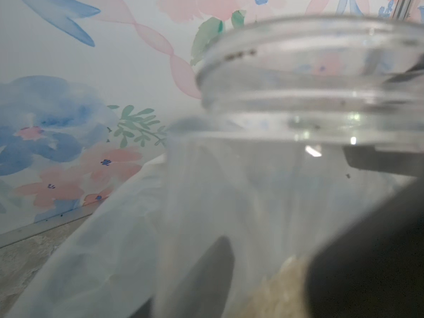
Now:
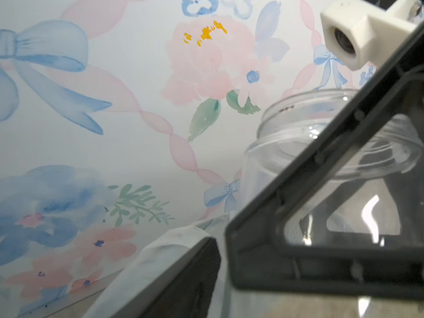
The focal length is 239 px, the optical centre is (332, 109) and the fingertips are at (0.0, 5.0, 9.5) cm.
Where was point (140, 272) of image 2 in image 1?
[142, 187]
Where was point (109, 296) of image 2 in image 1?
[108, 210]
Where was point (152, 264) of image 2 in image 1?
[156, 180]
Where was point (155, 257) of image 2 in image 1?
[158, 173]
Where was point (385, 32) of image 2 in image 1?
out of view
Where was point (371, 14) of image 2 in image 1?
out of view
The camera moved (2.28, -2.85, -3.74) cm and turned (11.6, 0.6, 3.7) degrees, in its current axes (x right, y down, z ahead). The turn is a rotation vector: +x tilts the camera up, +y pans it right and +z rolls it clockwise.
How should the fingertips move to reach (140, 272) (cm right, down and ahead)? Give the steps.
Same point in image 1: (142, 187)
Lens distortion: small, but non-square pixels can throw off triangulation
Depth ≈ 17.6 cm
Right of the camera ≈ -14.3 cm
Down from the camera ≈ 11.2 cm
From the fingertips = (right, down, depth) − fingertips = (-14.3, 11.2, 17.6) − (0.0, 5.0, 9.5) = (-14.3, 6.2, 8.1) cm
Is that point where the fingertips would close? no
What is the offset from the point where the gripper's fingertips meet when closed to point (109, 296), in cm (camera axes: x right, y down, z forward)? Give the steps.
Same point in image 1: (108, 210)
Lens distortion: small
Without the rotation = (108, 210) rotated by (-11.6, -0.6, -3.7) degrees = (84, 292)
Parallax in x = 84 − 109 = -25 px
Pixels from centre = 84 − 332 = -248 px
Depth = (focal length × move right − pixels from centre × move ahead) ÷ parallax = (239 × 2.28 − (-248) × (-3.74)) ÷ (-25) = (544.92 − 927.52) ÷ (-25) = -382.6 ÷ (-25) = 15.3 cm
Right of the camera ≈ -14.4 cm
Down from the camera ≈ 11.3 cm
From the fingertips = (right, down, depth) − fingertips = (-14.4, 11.3, 15.3) − (0.0, 5.0, 9.5) = (-14.4, 6.3, 5.8) cm
Is that point where the fingertips would close? no
